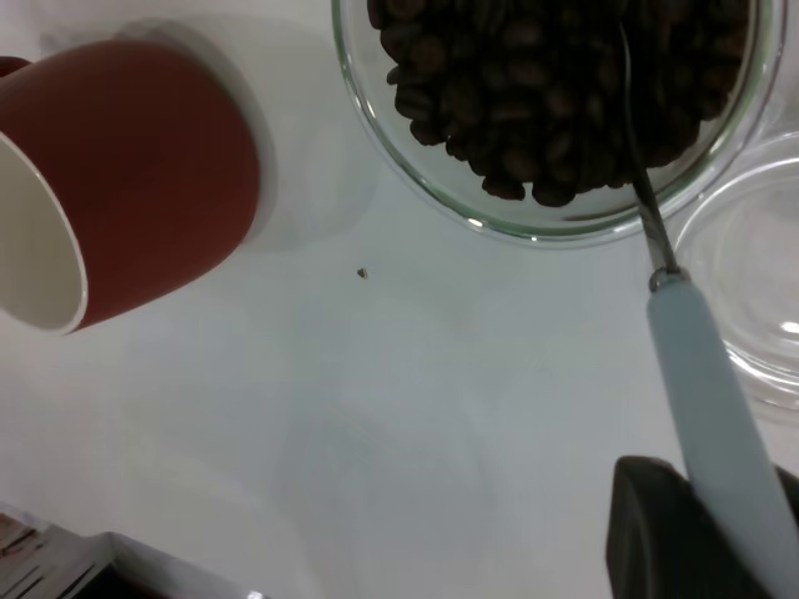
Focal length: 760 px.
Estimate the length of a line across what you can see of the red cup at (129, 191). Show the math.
Physical span ≈ 9.6 cm
Edges: (129, 41), (129, 308)
Span in pixels = 308 − 41 = 267 px
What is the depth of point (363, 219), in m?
0.286
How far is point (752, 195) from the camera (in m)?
0.212
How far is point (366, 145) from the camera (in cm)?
26.9
